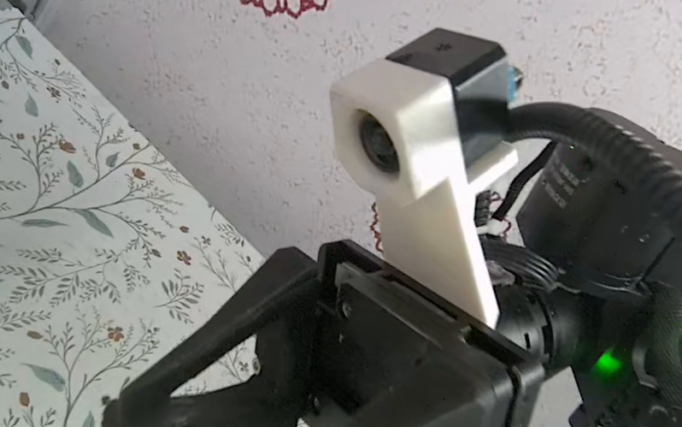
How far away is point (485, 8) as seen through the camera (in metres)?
0.612

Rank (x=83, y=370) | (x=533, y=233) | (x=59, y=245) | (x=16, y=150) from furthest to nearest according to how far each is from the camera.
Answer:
(x=16, y=150) > (x=59, y=245) > (x=83, y=370) > (x=533, y=233)

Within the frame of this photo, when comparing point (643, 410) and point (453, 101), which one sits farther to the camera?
point (643, 410)

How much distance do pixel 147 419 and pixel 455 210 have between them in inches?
4.48

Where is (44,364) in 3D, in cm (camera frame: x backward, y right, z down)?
(-43.4, -21.6, 10.6)

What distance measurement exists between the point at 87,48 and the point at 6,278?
1.255 feet

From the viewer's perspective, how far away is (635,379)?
0.796ft

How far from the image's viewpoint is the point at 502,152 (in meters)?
0.176

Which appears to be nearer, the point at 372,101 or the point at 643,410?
the point at 372,101

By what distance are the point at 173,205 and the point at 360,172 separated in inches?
19.88

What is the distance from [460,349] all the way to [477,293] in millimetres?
20

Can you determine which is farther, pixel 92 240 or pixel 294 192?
pixel 294 192

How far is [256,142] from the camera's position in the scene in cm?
73.5

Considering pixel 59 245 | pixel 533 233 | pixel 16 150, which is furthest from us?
pixel 16 150

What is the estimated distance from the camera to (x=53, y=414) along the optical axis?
415 mm

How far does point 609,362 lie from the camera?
25.5cm

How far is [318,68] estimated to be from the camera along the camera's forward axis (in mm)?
683

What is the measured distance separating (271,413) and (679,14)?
22.18 inches

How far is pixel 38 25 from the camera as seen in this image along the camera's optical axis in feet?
2.437

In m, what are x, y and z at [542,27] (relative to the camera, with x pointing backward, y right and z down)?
(-0.601, 0.213, -0.182)

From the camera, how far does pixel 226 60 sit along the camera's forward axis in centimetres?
71.1

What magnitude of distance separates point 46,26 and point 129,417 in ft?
2.306

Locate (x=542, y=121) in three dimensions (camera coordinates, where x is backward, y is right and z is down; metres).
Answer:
(-0.160, 0.057, -0.024)
